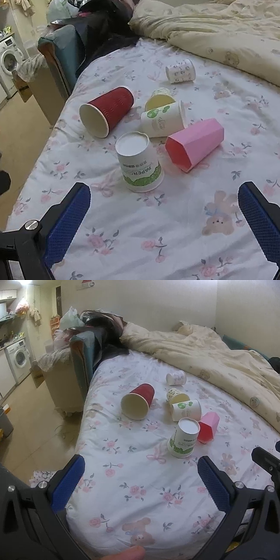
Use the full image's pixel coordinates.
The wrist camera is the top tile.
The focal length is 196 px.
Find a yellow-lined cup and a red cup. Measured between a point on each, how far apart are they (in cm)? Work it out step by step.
Yellow-lined cup: at (161, 97), depth ≈ 39.5 cm
Red cup: at (107, 111), depth ≈ 39.3 cm
Offset in the image plane ≈ 11.7 cm
Depth offset = 39.5 - 39.3 = 0.2 cm
Straight-line distance = sqrt(offset in the image plane^2 + depth offset^2) = sqrt(11.7^2 + 0.2^2) = 11.7 cm
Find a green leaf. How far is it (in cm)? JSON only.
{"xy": [153, 114], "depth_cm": 36.8}
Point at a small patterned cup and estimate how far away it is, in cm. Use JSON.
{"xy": [181, 71], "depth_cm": 52.8}
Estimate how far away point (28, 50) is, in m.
0.827
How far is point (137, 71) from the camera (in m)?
0.632
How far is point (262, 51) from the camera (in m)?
0.472
